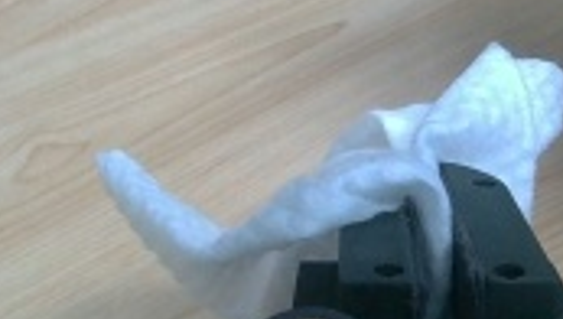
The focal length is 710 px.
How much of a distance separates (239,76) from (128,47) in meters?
0.038

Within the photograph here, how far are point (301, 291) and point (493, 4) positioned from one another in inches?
7.33

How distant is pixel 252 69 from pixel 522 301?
0.159 metres

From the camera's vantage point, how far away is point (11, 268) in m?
0.177

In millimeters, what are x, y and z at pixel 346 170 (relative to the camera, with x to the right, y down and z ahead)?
(9, 2, 95)

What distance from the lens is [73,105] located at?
0.214 m

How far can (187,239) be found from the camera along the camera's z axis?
123 mm

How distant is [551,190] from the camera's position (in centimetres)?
18.8

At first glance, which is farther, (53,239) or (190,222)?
(53,239)

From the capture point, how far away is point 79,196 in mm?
191

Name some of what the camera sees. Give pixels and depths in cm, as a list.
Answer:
- white wipe [476, 118]: 10.3 cm

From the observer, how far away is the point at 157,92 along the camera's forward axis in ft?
0.711

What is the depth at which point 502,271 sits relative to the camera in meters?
0.077

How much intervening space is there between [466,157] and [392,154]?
0.055 feet

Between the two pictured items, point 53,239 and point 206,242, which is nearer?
point 206,242

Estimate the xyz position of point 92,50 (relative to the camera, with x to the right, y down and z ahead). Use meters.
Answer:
(-0.058, -0.034, 0.230)

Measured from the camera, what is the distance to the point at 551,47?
228 mm

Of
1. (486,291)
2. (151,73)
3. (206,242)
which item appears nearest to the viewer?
(486,291)
